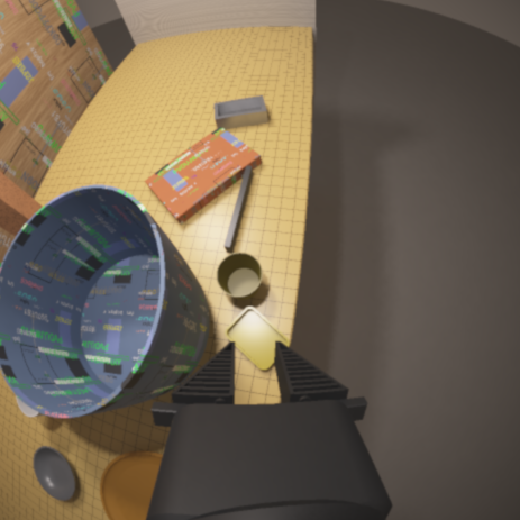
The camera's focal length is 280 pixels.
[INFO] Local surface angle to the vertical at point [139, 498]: 90°
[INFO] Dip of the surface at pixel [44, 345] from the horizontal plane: 87°
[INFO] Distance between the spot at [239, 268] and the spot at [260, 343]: 9.4 centimetres
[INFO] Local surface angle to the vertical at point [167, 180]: 90°
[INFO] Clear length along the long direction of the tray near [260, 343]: 6.2 centimetres
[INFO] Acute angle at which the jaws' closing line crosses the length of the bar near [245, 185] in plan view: 76°
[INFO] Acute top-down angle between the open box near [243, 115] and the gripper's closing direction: 4°
